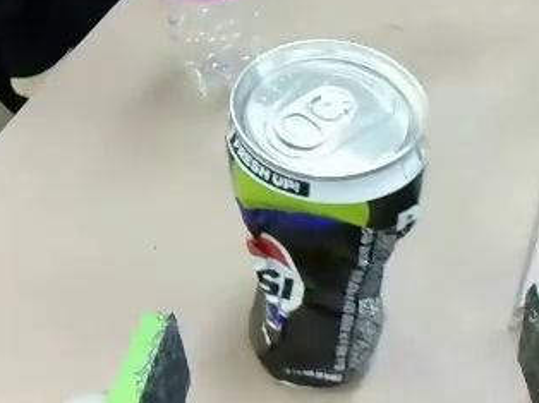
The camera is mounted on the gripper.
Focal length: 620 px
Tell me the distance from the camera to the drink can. Maybe 165 mm.
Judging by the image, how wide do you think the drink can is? I'd say 49 mm.
